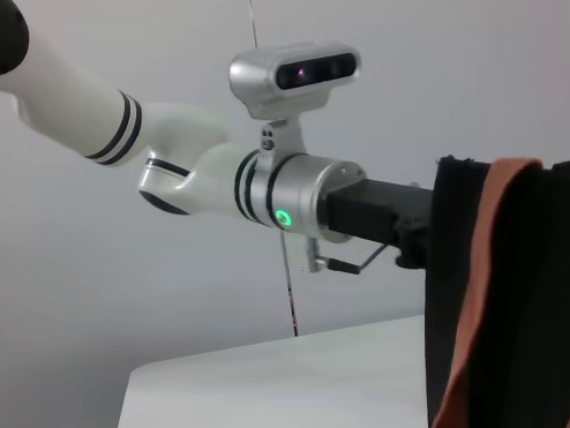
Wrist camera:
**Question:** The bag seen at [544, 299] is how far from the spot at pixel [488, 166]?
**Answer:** 2.7 inches

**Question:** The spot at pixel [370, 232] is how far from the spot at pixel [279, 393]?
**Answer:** 9.9 inches

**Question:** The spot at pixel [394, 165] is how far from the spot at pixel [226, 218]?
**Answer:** 8.0 inches

